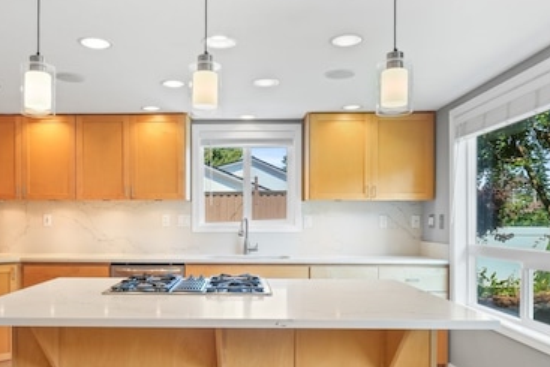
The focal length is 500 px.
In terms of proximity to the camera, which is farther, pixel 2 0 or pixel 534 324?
pixel 534 324

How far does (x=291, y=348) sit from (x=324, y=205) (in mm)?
2698

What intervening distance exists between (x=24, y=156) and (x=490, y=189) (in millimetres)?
3660

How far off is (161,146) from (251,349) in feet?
8.64

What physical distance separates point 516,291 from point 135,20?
2.69 metres

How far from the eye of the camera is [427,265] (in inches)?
154

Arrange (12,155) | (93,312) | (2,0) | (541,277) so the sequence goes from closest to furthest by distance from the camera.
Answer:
(93,312), (2,0), (541,277), (12,155)

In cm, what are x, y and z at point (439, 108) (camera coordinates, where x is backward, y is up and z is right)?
(-423, 58, 131)

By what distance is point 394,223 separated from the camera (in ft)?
15.1

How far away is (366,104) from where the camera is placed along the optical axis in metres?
4.08

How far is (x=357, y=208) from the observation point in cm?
460

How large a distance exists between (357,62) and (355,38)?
392mm

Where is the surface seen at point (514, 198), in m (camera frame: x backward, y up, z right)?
(-3.23, -0.11, 1.47)

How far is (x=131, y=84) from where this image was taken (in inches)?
135

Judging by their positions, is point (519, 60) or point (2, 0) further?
point (519, 60)

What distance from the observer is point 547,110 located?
2.89 metres

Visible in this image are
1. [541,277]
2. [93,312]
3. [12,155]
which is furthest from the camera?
[12,155]

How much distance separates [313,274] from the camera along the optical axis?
388cm

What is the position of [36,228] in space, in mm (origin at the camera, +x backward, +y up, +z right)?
(-4418, -412, -2187)

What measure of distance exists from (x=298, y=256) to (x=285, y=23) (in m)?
2.44

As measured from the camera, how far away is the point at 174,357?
76.3 inches

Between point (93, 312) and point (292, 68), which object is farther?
point (292, 68)

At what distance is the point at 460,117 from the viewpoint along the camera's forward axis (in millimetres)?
3818
